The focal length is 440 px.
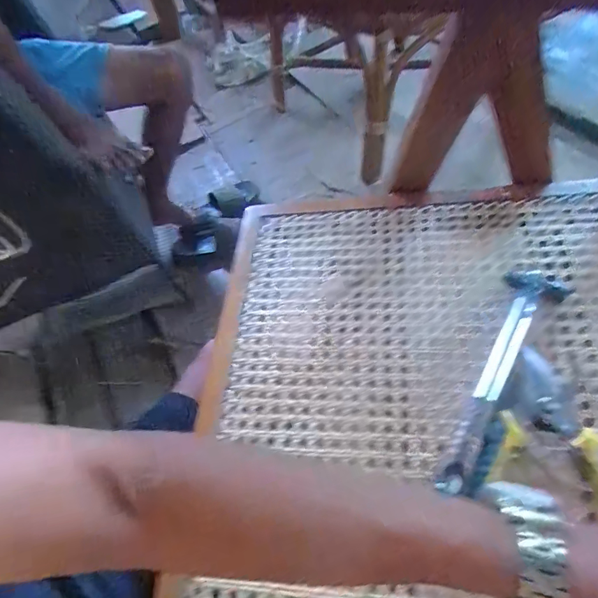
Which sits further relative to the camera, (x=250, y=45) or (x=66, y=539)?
(x=250, y=45)

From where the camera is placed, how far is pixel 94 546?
0.723 ft

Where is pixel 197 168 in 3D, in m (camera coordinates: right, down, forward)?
(-0.314, -0.405, 1.353)

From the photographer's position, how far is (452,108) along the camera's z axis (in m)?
0.460

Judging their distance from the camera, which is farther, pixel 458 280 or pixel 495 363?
pixel 458 280

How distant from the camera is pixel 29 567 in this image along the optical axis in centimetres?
20.6

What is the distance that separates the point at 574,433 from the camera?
352 mm

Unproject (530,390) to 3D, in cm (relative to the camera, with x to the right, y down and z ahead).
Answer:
(20.0, 7.9, 37.7)

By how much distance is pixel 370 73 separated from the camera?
982 mm

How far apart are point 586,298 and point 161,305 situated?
0.938 m

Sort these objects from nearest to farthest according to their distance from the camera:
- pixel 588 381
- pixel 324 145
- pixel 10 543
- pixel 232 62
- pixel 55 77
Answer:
pixel 10 543
pixel 588 381
pixel 55 77
pixel 324 145
pixel 232 62

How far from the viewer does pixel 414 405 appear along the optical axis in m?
0.403

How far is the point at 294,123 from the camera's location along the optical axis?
4.115 feet

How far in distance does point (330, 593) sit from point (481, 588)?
0.491 ft

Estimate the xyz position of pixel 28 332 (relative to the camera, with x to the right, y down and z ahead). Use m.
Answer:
(-0.659, 0.082, 1.061)

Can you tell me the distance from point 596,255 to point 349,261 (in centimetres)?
25.3

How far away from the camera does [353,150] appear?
134.6cm

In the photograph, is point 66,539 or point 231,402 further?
point 231,402

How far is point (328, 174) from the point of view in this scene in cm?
138.3

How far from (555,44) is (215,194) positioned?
104.9 centimetres

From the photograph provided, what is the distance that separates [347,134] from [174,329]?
755 mm

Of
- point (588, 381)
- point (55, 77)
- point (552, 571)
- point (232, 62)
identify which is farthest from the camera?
point (232, 62)

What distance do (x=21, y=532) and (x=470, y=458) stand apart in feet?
1.000
